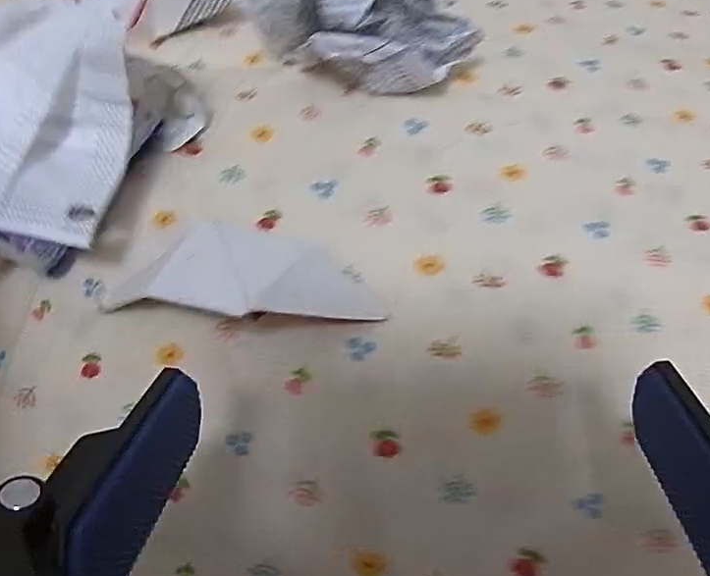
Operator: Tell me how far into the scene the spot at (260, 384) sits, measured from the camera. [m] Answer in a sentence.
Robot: The camera sees the spot at (260, 384) at a depth of 0.160 metres.
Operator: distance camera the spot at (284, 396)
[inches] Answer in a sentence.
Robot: Measured from the camera, the spot at (284, 396) is 6.2 inches away.
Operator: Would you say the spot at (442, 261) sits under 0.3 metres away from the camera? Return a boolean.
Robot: true
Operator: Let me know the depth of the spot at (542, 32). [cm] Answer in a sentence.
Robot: From the viewpoint of this photo, the spot at (542, 32) is 23.6 centimetres away.
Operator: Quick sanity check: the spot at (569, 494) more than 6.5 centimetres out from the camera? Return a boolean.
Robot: true
